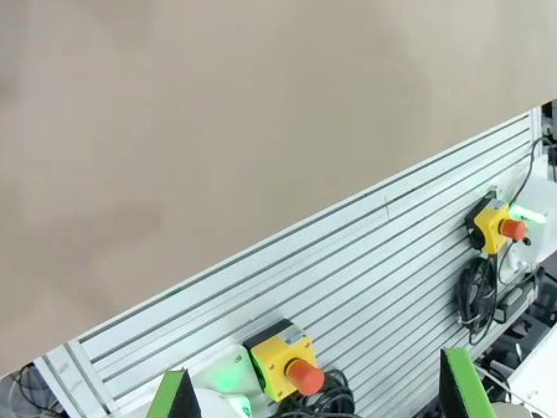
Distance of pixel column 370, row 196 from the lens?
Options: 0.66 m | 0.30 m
0.66 m

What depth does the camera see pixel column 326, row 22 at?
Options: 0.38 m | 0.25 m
0.38 m

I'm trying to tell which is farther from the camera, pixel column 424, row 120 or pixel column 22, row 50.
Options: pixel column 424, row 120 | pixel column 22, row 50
pixel column 424, row 120

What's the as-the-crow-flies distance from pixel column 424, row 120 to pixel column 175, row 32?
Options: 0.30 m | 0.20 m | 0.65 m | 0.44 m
0.30 m

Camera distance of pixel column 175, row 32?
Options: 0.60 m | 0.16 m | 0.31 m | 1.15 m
0.31 m

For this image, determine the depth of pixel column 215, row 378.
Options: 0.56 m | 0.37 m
0.56 m

